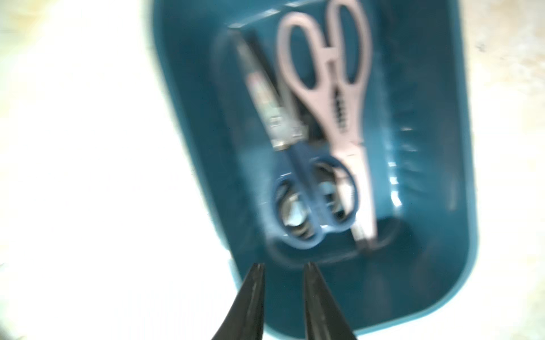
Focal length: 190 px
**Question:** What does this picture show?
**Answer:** A blurry view from above of a dark blue plastic bin holding a pair of pink scissors and a pair of blue-handled scissors, with dark gripper fingers at the bottom edge.

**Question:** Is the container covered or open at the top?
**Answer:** It is open at the top.

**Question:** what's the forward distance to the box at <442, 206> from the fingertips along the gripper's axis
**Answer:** 5.4 cm

